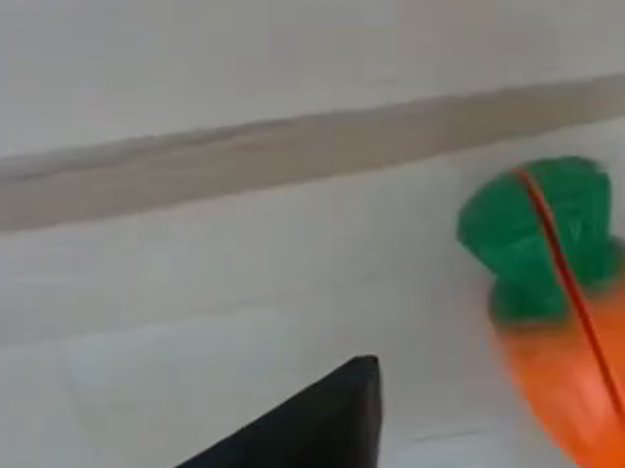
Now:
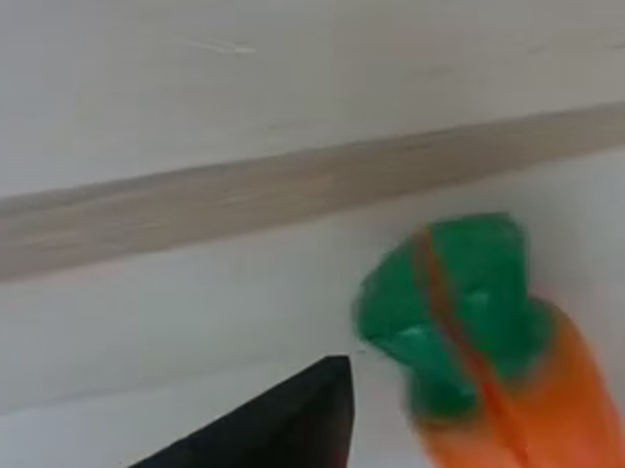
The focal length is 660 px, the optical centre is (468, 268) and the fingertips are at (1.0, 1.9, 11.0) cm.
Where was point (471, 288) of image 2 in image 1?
[568, 212]
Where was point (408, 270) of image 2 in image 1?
[514, 196]
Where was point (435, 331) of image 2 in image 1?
[538, 245]
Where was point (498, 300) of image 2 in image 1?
[588, 225]
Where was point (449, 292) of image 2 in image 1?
[551, 214]
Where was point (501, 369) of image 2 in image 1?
[583, 284]
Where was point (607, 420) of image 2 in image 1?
out of view
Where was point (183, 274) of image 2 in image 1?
[304, 205]
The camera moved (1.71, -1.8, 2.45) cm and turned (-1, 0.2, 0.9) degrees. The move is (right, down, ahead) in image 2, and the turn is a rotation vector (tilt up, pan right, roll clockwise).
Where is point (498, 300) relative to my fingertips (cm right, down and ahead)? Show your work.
In image 1: (588, 225)
Lens distortion: small
Corrected for the turn = (588, 225) rotated by (1, -0.2, -0.9) degrees = (585, 212)
Shift in y = 212 − 300 = -88 px
Pixels from centre = 212 − 268 = -56 px
Depth = (focal length × move down − pixels from centre × move ahead) ÷ shift = (660 × (-1.8) − (-56) × 2.45) ÷ (-88) = (-1188 − (-137.2)) ÷ (-88) = -1050.8 ÷ (-88) = 11.9 cm
Right of the camera = (x − centre x) × depth ÷ focal length = (498 − 468) × 11.9 ÷ 660 = 0.5 cm
Down from the camera = (y − centre y) × depth ÷ focal length = (300 − 268) × 11.9 ÷ 660 = 0.6 cm
From the fingertips = (right, down, depth) − fingertips = (0.5, 0.6, 11.9) − (1.0, 1.9, 11.0) = (-0.5, -1.3, 0.9) cm
If I closed now, would that point be between the fingertips? maybe
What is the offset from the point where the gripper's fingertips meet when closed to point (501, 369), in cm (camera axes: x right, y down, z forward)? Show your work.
In image 1: (583, 284)
Lens distortion: small
Corrected for the turn = (583, 284) rotated by (1, -0.2, -0.9) degrees = (581, 271)
Shift in y = 271 − 369 = -98 px
Pixels from centre = 271 − 268 = 3 px
Depth = (focal length × move down − pixels from centre × move ahead) ÷ shift = (660 × (-1.8) − 3 × 2.45) ÷ (-98) = (-1188 − 7.35) ÷ (-98) = -1195.35 ÷ (-98) = 12.2 cm
Right of the camera = (x − centre x) × depth ÷ focal length = (501 − 468) × 12.2 ÷ 660 = 0.6 cm
Down from the camera = (y − centre y) × depth ÷ focal length = (369 − 268) × 12.2 ÷ 660 = 1.9 cm
From the fingertips = (right, down, depth) − fingertips = (0.6, 1.9, 12.2) − (1.0, 1.9, 11.0) = (-0.4, 0.0, 1.2) cm
If I closed now, would that point be between the fingertips? maybe
